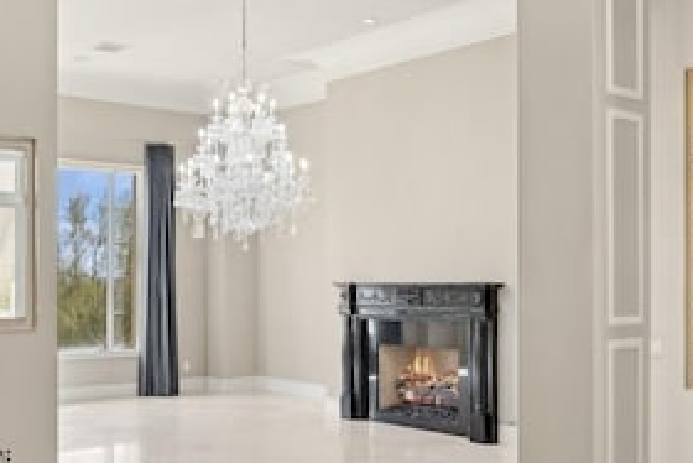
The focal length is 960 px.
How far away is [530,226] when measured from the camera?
4.53 m

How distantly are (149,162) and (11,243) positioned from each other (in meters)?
7.25

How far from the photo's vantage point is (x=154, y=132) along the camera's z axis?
11407mm

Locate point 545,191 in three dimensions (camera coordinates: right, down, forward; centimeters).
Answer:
(86, -17, 449)

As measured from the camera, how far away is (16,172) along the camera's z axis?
13.6 feet

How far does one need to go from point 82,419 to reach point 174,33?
3.89m

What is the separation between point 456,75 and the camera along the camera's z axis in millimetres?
9269

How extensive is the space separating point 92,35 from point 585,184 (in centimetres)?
573

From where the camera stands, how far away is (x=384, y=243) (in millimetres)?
9869

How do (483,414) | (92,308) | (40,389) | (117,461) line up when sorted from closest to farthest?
(40,389), (117,461), (483,414), (92,308)

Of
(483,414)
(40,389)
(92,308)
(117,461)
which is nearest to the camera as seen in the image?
(40,389)

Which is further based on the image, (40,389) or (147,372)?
(147,372)

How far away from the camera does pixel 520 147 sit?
15.0 ft

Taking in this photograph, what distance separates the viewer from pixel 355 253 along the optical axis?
10.1 m

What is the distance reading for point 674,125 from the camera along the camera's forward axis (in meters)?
5.58

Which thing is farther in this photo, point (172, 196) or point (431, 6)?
point (172, 196)

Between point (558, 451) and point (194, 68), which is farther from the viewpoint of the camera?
point (194, 68)

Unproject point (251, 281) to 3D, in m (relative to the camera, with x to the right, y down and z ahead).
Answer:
(-1.21, 0.62, 12.05)

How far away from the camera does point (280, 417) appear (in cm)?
982

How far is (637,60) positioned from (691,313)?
164cm

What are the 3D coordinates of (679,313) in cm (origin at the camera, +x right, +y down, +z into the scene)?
(174, 45, 552)

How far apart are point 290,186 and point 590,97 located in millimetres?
5034

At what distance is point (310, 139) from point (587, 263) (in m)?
7.23
